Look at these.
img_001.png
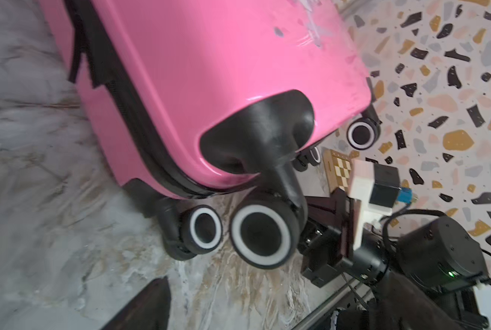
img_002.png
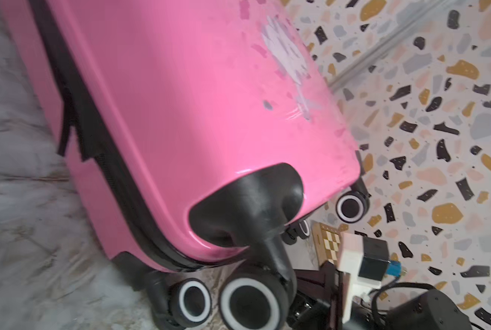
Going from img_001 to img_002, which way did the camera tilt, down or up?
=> Up
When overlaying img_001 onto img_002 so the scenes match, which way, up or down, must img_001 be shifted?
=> Down
